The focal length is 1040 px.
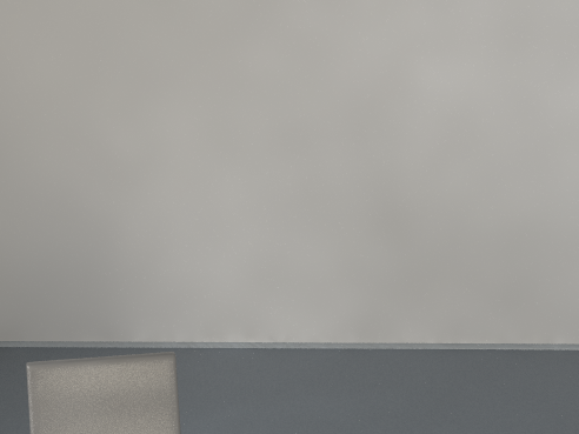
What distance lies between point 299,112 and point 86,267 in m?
1.67

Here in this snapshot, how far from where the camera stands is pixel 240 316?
6.69 metres

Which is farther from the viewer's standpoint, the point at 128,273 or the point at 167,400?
the point at 128,273

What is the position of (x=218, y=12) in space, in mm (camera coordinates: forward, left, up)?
(6293, 419, 1208)

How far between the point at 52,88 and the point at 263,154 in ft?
4.35

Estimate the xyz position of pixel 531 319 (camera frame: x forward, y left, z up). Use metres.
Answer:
(6.62, -1.55, -0.66)

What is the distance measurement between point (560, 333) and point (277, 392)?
1.96m

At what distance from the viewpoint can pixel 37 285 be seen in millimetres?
6692

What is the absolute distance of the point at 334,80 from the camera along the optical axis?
6.35 m

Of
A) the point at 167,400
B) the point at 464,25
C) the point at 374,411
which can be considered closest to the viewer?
the point at 167,400

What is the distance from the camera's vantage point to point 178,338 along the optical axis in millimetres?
6733

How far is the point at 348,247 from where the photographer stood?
656 centimetres

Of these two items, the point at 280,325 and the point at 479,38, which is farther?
the point at 280,325

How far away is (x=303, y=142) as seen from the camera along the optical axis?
644cm

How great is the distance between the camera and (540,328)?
21.8 ft

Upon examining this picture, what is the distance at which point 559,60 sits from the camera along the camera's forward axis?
6278 mm

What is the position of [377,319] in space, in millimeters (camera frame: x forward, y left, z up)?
(6659, -563, -658)

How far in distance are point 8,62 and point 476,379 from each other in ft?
11.1

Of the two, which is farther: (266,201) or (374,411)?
(266,201)

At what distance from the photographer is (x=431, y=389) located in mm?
5963

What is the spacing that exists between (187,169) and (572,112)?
238 cm

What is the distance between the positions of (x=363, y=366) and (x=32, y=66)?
2697 millimetres

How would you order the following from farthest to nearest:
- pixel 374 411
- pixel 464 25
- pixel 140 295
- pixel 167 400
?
pixel 140 295
pixel 464 25
pixel 374 411
pixel 167 400
